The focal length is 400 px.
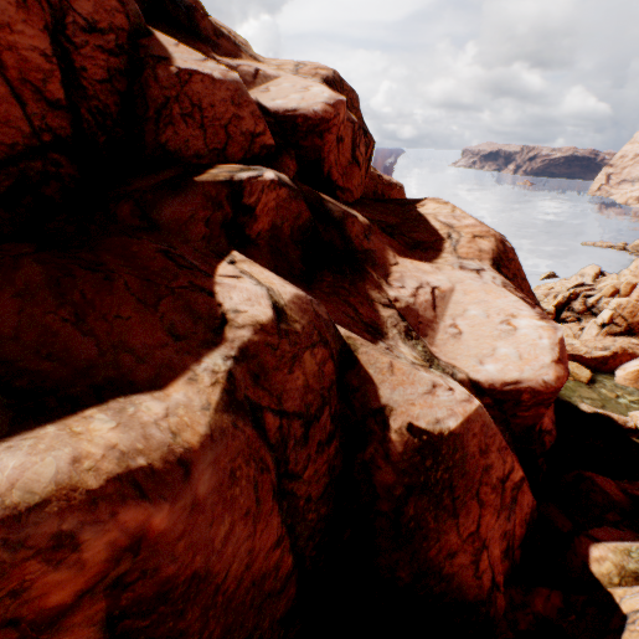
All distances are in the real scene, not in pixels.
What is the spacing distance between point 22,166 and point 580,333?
4446cm

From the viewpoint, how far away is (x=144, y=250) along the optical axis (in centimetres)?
1082

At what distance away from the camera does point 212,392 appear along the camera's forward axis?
24.7 ft

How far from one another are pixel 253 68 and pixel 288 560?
22.8 metres

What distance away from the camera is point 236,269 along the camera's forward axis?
11170mm

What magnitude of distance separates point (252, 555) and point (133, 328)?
4930mm

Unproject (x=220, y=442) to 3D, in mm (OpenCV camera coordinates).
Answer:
(-1641, 2028, 6844)

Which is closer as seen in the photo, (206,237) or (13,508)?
(13,508)

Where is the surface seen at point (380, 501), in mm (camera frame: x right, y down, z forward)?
(1638, 4806, 10747)

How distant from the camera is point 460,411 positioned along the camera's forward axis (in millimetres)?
11179

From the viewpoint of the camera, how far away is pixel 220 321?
9186 mm

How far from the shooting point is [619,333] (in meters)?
35.5

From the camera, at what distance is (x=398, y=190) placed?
34119mm

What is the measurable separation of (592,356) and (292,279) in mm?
33015

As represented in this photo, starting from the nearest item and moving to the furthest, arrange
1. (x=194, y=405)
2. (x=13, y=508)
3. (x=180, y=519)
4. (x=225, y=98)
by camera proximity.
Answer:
1. (x=13, y=508)
2. (x=180, y=519)
3. (x=194, y=405)
4. (x=225, y=98)

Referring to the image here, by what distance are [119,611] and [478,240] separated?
1993 centimetres

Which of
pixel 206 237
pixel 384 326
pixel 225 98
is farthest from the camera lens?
pixel 225 98

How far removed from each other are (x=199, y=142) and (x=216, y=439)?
42.0ft

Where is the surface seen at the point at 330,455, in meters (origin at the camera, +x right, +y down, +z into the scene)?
(0.31, 3.42, 10.25)

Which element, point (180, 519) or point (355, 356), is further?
point (355, 356)

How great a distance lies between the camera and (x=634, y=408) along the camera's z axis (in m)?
29.1

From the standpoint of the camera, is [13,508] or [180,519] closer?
[13,508]

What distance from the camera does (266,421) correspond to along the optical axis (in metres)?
8.54
